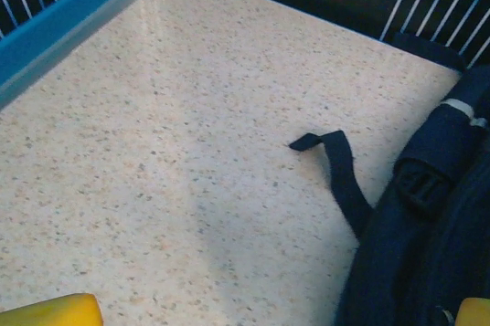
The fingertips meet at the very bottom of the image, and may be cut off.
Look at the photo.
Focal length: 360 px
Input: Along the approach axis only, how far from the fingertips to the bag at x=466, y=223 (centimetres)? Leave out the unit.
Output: 10.0
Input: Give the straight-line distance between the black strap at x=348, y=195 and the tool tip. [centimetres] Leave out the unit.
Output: 20.2
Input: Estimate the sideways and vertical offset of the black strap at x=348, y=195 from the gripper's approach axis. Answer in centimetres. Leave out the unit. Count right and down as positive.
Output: [5.6, 6.3]
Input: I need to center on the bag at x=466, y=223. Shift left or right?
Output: right
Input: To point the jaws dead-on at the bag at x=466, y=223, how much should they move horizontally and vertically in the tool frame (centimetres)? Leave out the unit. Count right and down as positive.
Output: [10.4, 3.4]
